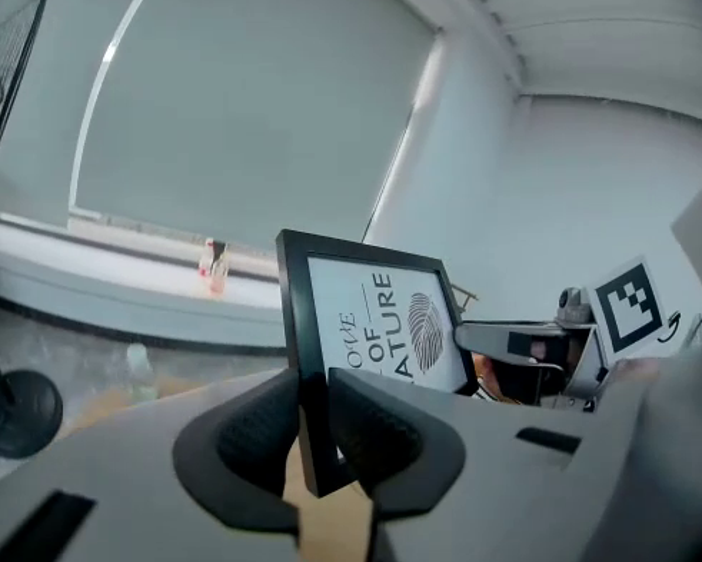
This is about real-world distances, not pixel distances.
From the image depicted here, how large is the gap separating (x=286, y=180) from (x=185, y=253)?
0.809m

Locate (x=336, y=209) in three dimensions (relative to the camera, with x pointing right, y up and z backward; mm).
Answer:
(-91, 491, -1434)

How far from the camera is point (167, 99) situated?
25.16 inches

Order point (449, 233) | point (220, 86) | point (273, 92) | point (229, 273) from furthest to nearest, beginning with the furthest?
1. point (449, 233)
2. point (229, 273)
3. point (273, 92)
4. point (220, 86)

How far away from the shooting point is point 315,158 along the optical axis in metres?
1.203

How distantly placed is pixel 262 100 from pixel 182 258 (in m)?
1.073

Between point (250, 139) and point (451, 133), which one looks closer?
point (250, 139)

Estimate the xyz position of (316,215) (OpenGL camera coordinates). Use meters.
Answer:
(-0.221, 0.437, -1.376)

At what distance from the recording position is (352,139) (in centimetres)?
126.6

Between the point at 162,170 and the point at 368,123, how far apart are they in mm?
1315

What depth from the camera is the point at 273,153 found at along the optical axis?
1.067 m

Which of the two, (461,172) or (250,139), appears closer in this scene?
(250,139)

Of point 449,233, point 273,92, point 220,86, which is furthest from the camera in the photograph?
point 449,233

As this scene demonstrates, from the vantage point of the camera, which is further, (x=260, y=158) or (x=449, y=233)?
(x=449, y=233)

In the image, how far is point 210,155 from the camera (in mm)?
896

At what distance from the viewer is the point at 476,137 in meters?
1.570

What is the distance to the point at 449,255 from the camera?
79.01 inches

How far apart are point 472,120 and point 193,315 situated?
248.7 cm

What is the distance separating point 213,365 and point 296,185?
122.5 centimetres

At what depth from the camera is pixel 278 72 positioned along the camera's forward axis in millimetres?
853

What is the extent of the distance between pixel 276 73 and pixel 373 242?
1.279 metres

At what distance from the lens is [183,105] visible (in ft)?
2.293

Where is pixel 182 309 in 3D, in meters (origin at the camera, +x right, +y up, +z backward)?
(-0.887, -0.170, -0.942)
